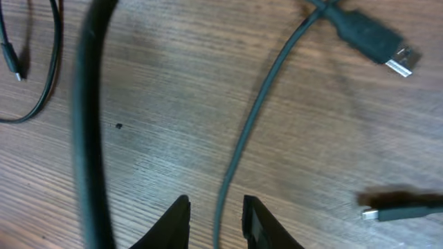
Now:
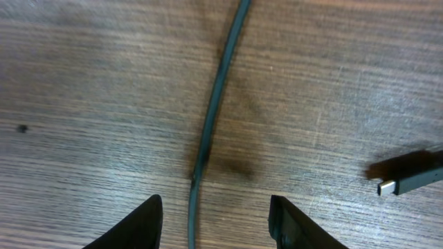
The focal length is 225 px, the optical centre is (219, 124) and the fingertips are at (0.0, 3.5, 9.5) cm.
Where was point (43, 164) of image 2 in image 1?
[127, 151]
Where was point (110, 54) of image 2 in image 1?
[182, 88]
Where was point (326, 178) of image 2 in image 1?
[324, 197]
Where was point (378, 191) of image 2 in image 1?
[363, 215]
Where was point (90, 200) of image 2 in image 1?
[152, 180]
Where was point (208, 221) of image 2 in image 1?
[230, 212]
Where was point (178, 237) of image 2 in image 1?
[208, 219]
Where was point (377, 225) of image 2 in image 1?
[364, 243]
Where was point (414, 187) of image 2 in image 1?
[392, 218]
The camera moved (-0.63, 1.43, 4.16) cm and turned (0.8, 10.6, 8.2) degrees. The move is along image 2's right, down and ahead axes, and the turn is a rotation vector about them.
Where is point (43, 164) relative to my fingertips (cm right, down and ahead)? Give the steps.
Match in image 1: (127, 151)
Lens distortion: small
With the camera's turn undone = (127, 151) rotated by (-0.8, -10.6, -8.2) degrees = (79, 174)
Parallax in x = 79 - 43 = 36 px
Pixels from centre = 79 - 219 = -140 px
Depth = (focal length * move right - pixels from centre * move ahead) / parallax = (225 * (-0.63) - (-140) * 4.16) / 36 = (-141.75 - (-582.4)) / 36 = 440.65 / 36 = 12.2 cm
Right of the camera ~ -9.7 cm
Down from the camera ~ 2.2 cm
From the fingertips = (right, down, depth) - fingertips = (-9.7, 2.2, 12.2) - (0.0, 3.5, 9.5) = (-9.7, -1.3, 2.7) cm
Would the fingertips close on that exact spot? no
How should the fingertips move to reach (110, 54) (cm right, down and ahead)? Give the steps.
Match in image 1: (182, 88)
Lens distortion: small
With the camera's turn undone = (182, 88) rotated by (-0.8, -10.6, -8.2) degrees = (133, 98)
Parallax in y = 98 - 54 = 44 px
Pixels from centre = 98 - 124 = -26 px
Depth = (focal length * move down - pixels from centre * move ahead) / parallax = (225 * 1.43 - (-26) * 4.16) / 44 = (321.75 - (-108.16)) / 44 = 429.91 / 44 = 9.8 cm
Right of the camera = (x - centre x) * depth / focal length = (110 - 219) * 9.8 / 225 = -4.7 cm
Down from the camera = (y - centre y) * depth / focal length = (54 - 124) * 9.8 / 225 = -3.0 cm
From the fingertips = (right, down, depth) - fingertips = (-4.7, -3.0, 9.8) - (0.0, 3.5, 9.5) = (-4.7, -6.5, 0.3) cm
Would the fingertips close on that exact spot? no
